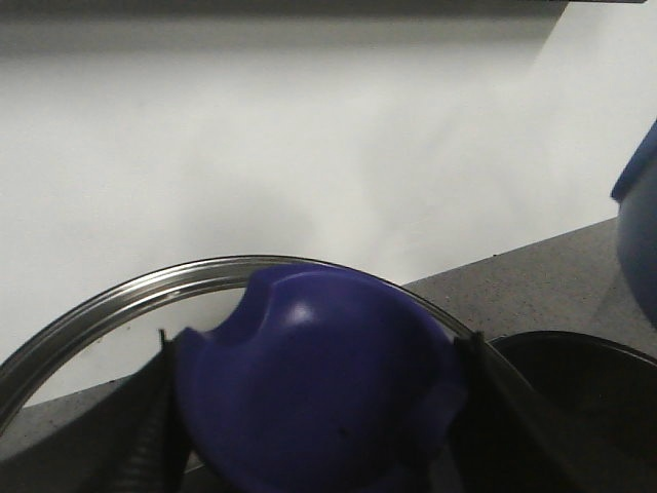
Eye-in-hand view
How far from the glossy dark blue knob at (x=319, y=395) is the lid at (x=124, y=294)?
9.7 centimeters
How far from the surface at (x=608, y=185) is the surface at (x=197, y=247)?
54.8 centimeters
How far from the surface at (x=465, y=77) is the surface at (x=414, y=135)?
6.3 centimeters
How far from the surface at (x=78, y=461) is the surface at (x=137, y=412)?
1.4 centimeters
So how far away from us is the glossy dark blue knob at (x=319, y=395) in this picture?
10.8 centimeters
